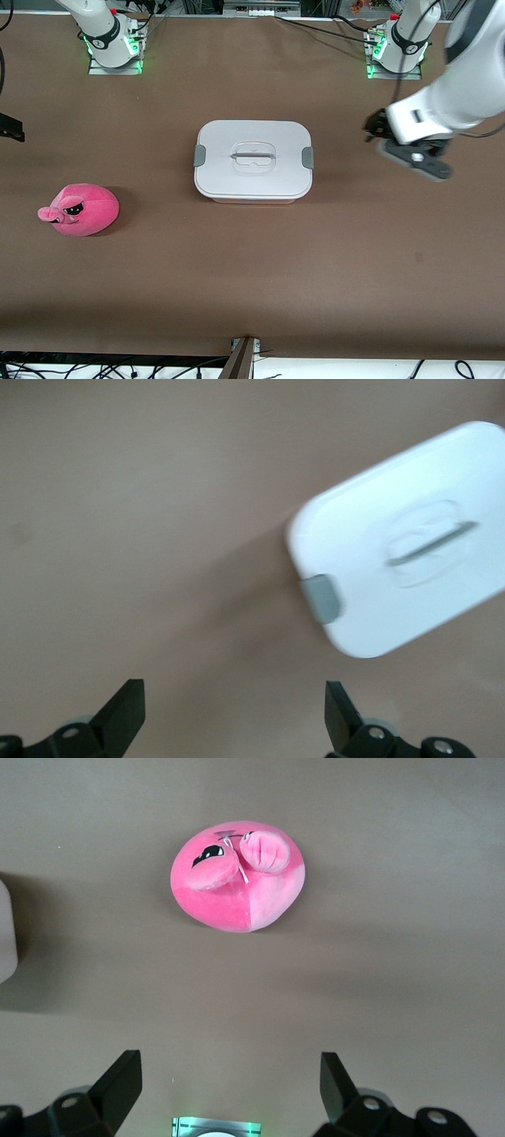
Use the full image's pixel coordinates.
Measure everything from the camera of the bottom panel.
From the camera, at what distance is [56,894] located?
1.654 ft

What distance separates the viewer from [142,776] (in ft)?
1.49

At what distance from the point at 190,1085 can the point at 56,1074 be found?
10.68 inches

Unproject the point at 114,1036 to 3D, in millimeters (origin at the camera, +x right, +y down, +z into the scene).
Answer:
(-271, 170, 590)

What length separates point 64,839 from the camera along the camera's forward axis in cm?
47.9

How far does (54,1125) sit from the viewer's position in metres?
0.10

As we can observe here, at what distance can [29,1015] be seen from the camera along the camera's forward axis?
573 millimetres

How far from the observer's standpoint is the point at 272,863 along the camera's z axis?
1.062 feet

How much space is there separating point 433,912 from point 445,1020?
220 mm

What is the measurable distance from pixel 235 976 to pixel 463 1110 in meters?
0.58

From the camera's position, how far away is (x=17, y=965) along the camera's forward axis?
1.776 feet

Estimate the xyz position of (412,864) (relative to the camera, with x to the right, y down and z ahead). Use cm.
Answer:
(25.8, -13.8, 49.6)

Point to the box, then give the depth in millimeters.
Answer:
[6, 935], 489 millimeters

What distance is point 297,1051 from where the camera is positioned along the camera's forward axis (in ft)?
1.98

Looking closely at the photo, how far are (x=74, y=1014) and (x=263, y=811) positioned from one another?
0.50 metres

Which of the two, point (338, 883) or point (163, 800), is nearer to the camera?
point (163, 800)

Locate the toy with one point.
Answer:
(237, 877)

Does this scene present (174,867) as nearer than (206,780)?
Yes

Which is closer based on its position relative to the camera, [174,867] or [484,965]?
[174,867]
